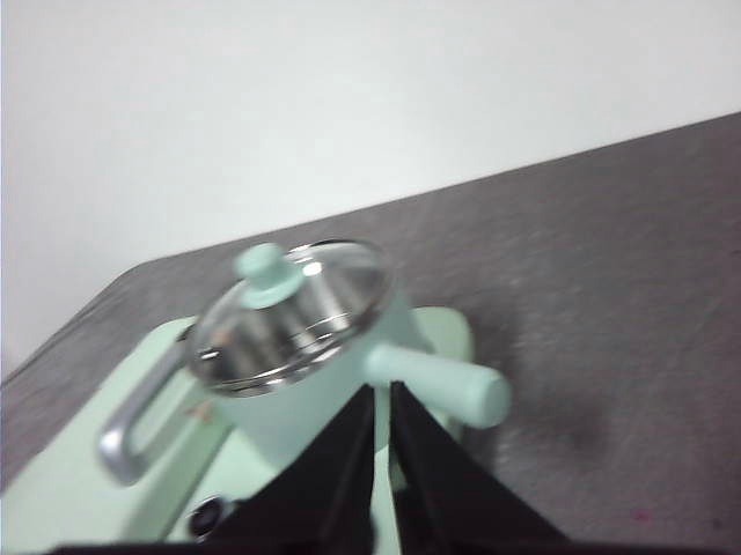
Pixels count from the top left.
(1) If this image is rotated 90 degrees clockwise, would the lid end up below or above the gripper?
Solution: above
(2) When packing items in order from the camera's right side to its left side, would the gripper be packed before the lid?
Solution: yes
(3) After a horizontal flip of this photo, the gripper would be on which side of the smooth green knob: right or left?
Solution: left
